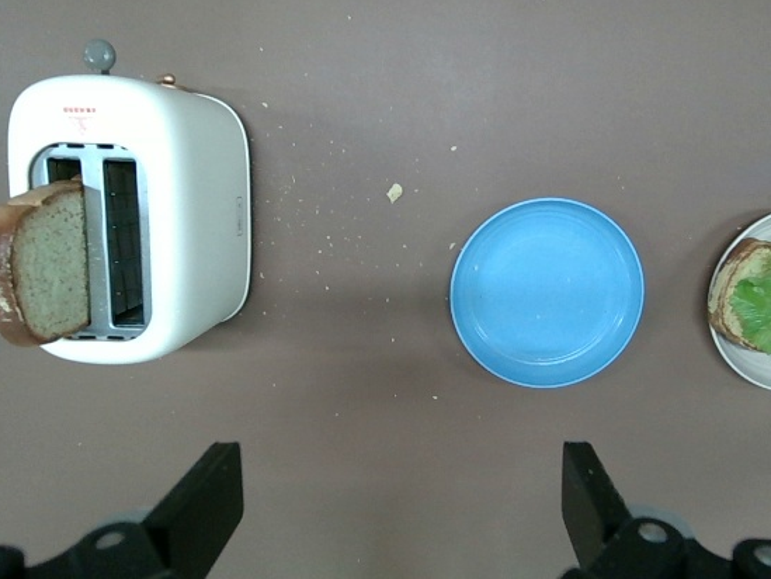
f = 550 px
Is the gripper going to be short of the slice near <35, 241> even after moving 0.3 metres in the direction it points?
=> Nope.
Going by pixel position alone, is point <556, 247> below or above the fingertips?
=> Above.
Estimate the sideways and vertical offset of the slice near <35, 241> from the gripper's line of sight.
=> Left: 0.258 metres, then up: 0.049 metres.
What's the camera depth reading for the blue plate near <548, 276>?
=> Around 0.571 metres.
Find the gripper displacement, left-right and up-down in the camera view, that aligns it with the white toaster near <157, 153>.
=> Left: 0.198 metres, then up: 0.110 metres.
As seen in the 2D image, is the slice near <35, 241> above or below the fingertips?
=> Above.
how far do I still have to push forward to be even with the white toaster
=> Around 0.247 metres.
